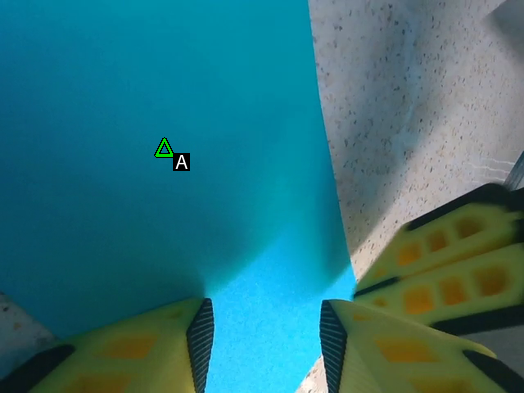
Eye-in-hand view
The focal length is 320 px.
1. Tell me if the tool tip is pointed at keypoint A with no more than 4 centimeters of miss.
No
